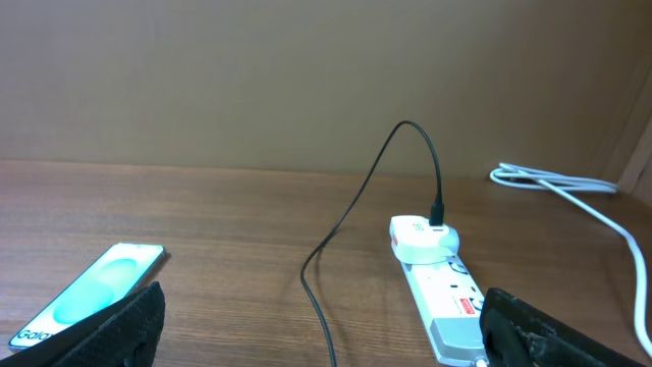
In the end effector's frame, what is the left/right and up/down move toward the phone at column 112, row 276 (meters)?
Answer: left by 0.229 and down by 0.169
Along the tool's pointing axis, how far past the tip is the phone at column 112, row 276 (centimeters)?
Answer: 20.7
